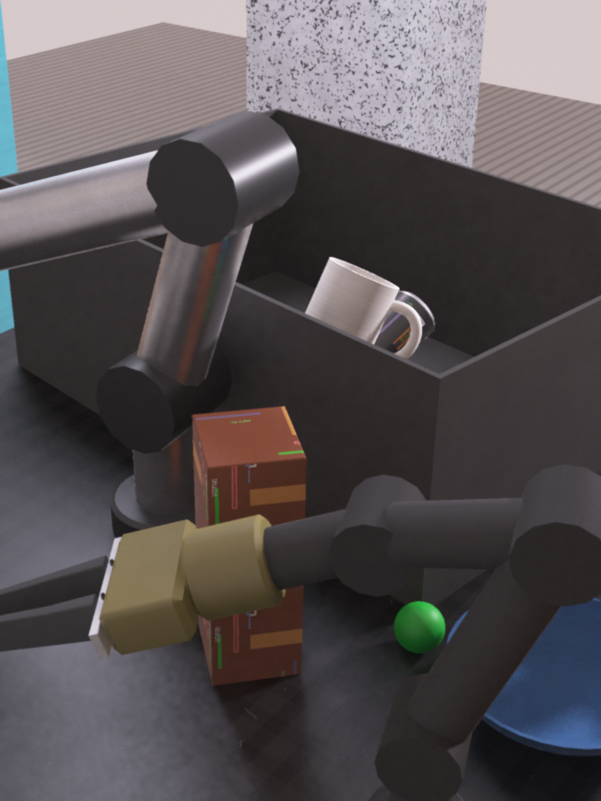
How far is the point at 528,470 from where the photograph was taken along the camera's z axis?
1038 millimetres

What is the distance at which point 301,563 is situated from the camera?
0.741 metres

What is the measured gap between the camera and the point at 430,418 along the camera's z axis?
35.88 inches

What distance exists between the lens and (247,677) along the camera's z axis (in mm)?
921

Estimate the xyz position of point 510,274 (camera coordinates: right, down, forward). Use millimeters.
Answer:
(229, -138, 1320)

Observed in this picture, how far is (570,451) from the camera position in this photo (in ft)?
3.545

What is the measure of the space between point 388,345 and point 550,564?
54.5 cm

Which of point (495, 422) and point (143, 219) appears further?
point (495, 422)

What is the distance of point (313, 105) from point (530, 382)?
8.600 ft

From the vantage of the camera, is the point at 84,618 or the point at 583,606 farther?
the point at 583,606

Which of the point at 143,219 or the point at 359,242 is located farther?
the point at 359,242

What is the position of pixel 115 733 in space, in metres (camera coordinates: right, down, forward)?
(-0.134, 0.240, 0.874)

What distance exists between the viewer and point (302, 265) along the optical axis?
5.134ft

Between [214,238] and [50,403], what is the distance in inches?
18.79

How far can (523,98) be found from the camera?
5.816m

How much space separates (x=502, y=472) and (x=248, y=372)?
9.27 inches

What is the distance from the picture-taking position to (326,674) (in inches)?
36.67

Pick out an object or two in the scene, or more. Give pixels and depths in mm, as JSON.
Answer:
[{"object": "box", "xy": [238, 486], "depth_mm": 835}]
